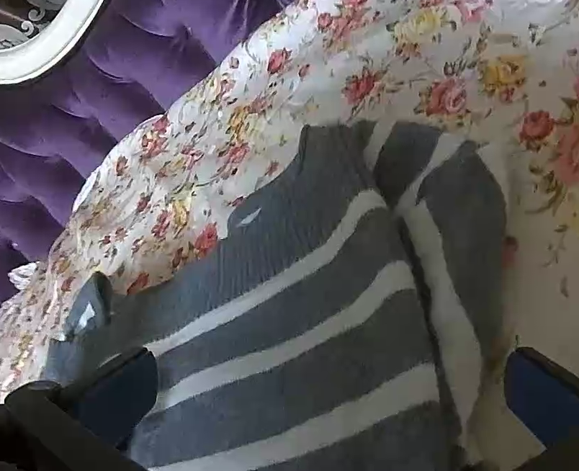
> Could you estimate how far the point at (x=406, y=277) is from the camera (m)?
0.177 m
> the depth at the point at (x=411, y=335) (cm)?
16.6 cm
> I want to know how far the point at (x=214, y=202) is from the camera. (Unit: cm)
35.0 cm
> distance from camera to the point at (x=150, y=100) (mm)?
541 mm
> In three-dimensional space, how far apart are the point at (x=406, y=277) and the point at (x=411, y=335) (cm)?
2.1 cm
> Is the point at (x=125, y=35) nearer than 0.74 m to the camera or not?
Yes
